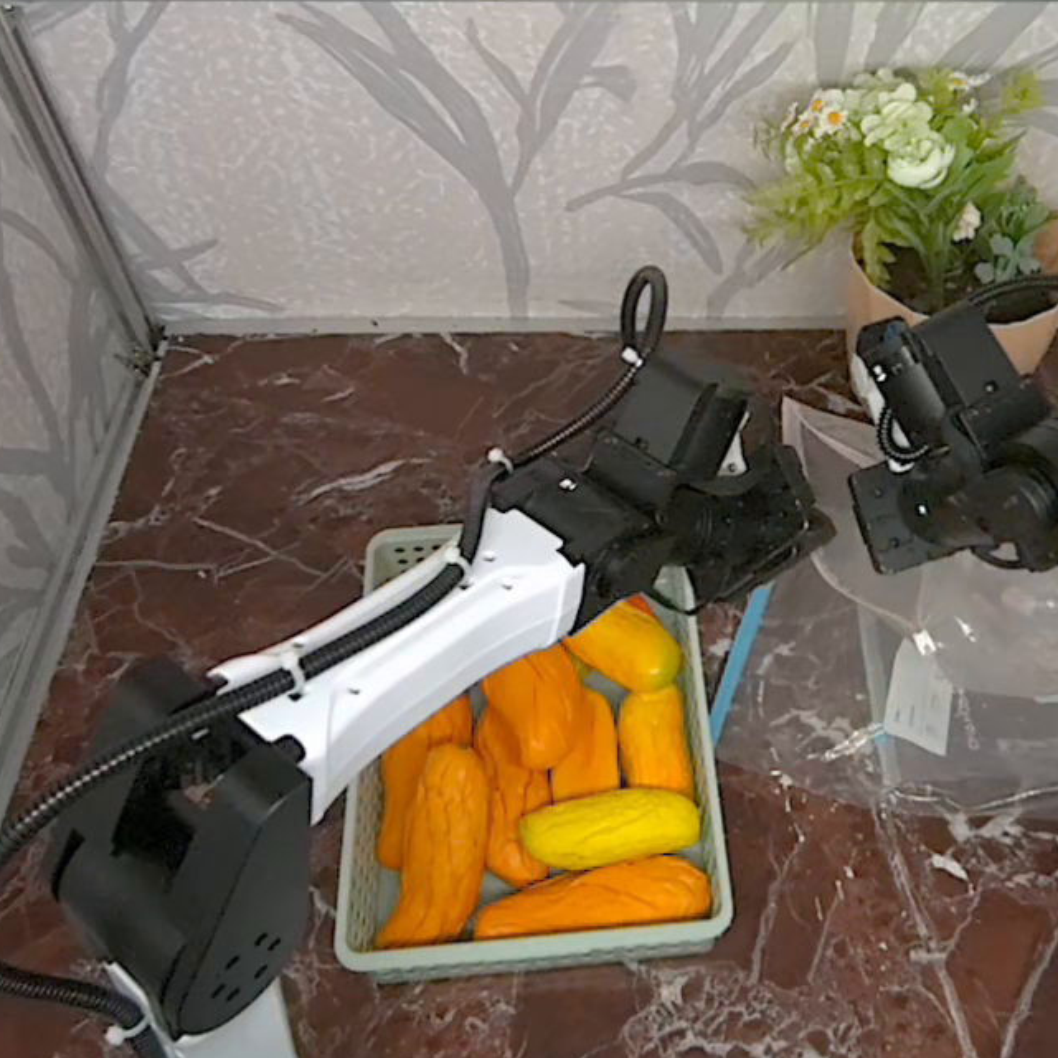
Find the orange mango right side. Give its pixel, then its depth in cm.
(656, 720), 90.7 cm
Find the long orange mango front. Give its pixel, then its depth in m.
(614, 892), 0.820 m
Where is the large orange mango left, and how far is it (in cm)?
(446, 844), 80.9 cm
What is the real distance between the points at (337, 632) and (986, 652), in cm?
55.0
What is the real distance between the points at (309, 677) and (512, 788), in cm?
40.9
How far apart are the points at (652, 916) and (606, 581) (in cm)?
31.6
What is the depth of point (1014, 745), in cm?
94.4
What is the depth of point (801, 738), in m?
0.951
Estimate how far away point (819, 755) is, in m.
0.937
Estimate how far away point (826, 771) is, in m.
0.933
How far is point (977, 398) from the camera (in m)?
0.611
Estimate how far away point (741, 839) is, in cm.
89.8
